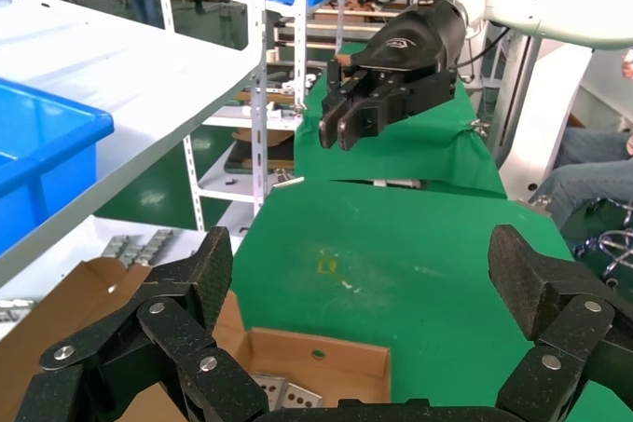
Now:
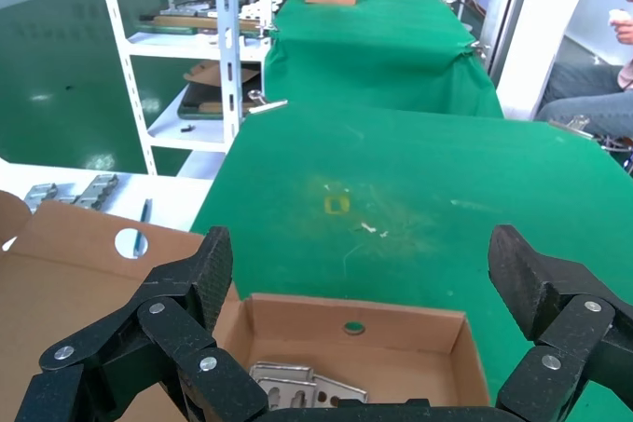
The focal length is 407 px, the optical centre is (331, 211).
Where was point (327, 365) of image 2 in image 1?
[299, 378]
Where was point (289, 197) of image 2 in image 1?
[293, 259]
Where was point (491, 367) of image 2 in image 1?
[410, 389]
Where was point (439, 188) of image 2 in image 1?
[408, 256]
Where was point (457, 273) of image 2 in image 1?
[404, 323]
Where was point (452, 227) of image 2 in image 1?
[410, 288]
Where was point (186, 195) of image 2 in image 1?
hidden
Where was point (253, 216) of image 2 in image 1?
[265, 272]
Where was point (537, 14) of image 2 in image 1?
[544, 89]
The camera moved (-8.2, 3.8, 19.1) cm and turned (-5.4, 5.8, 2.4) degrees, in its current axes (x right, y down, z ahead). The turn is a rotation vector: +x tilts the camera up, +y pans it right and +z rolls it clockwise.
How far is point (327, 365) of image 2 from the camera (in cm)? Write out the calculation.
Match in image 1: (299, 378)
Lens distortion: small
Without the rotation = (299, 378) rotated by (5.4, -5.8, -2.4) degrees = (265, 338)
Parallax in x = 265 - 327 = -62 px
Pixels from centre = 265 - 331 = -66 px
Depth = (focal length * move right - pixels from centre * move ahead) / parallax = (407 * (-8.2) - (-66) * 19.1) / (-62) = (-3337.4 - (-1260.6)) / (-62) = -2076.8 / (-62) = 33.5 cm
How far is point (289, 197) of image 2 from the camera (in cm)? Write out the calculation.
Match in image 1: (293, 259)
Lens distortion: small
Without the rotation = (293, 259) rotated by (5.4, -5.8, -2.4) degrees = (253, 223)
Parallax in x = 253 - 289 = -36 px
Pixels from centre = 253 - 331 = -78 px
Depth = (focal length * move right - pixels from centre * move ahead) / parallax = (407 * (-8.2) - (-78) * 19.1) / (-36) = (-3337.4 - (-1489.8)) / (-36) = -1847.6 / (-36) = 51.3 cm
